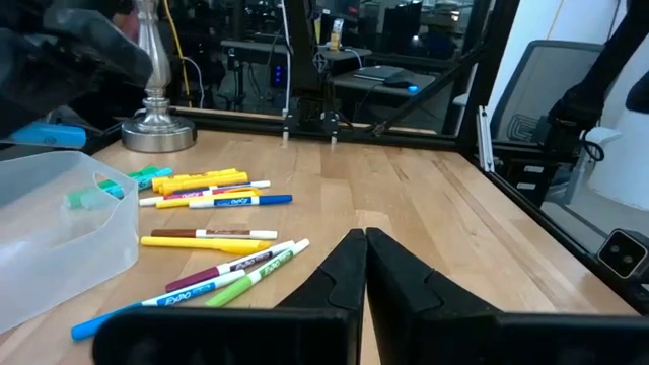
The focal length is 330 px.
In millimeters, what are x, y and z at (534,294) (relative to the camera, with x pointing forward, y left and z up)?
(350, -223, -117)

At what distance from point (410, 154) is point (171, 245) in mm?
538

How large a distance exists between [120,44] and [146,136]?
0.42 m

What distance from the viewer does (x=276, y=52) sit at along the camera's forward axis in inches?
49.04

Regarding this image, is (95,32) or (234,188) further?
(234,188)

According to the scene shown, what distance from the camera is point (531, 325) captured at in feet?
0.11

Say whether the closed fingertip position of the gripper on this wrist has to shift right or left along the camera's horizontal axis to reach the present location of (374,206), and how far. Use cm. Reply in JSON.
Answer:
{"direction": "right", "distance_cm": 6.1}

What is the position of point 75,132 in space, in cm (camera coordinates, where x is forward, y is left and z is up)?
(27.5, 21.4, 4.5)

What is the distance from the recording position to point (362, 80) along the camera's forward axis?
124.4 cm

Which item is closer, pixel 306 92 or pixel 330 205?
pixel 330 205

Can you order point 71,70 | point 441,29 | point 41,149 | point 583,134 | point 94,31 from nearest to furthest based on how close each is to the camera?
point 94,31 < point 71,70 < point 41,149 < point 583,134 < point 441,29

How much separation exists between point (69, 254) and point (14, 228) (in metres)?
0.15

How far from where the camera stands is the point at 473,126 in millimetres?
757

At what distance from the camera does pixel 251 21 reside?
61.93 inches

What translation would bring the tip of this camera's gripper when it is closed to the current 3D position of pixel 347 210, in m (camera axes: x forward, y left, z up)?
(0.366, -0.019, -0.017)

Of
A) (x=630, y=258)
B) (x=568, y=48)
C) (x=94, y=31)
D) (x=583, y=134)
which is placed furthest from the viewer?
(x=568, y=48)

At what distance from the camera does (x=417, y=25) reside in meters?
2.29

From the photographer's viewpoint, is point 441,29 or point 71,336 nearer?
point 71,336

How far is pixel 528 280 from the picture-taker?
1.216ft

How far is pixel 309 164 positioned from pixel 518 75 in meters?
1.00

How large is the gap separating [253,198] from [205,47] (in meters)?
2.12

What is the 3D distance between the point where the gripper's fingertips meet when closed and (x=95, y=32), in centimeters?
20.7

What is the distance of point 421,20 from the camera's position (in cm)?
230.9

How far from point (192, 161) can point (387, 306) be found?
0.56 m

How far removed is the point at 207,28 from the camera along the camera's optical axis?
216.5 centimetres

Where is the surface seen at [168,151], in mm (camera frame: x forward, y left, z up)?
(601, 292, 63)

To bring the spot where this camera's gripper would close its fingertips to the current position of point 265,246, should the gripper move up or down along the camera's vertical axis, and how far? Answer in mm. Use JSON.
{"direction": "down", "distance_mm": 50}
